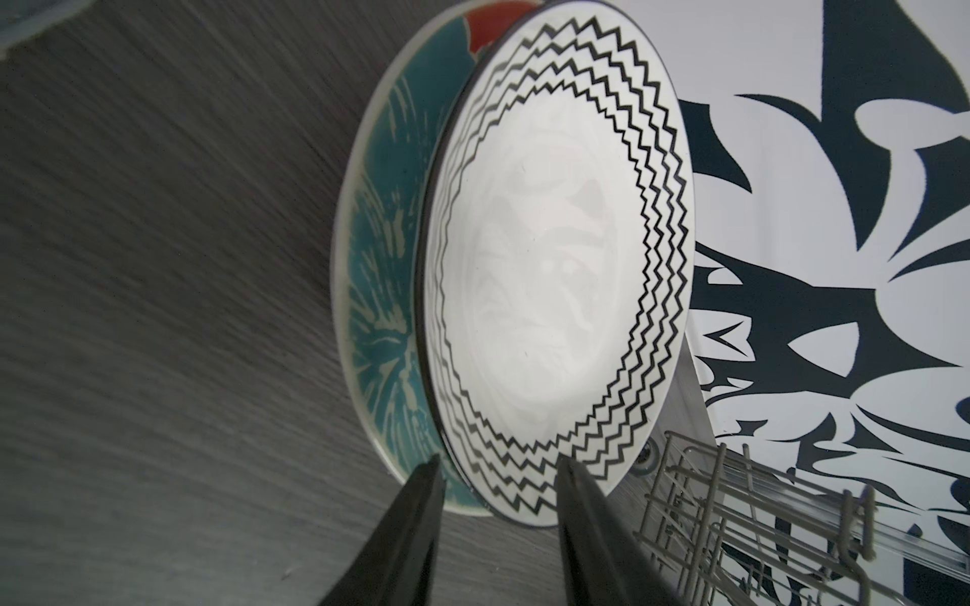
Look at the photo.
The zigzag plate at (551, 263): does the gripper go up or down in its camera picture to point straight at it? up
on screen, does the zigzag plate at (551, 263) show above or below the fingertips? above
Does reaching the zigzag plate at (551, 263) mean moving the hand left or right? right
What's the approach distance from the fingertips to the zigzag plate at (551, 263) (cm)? 10.6 cm
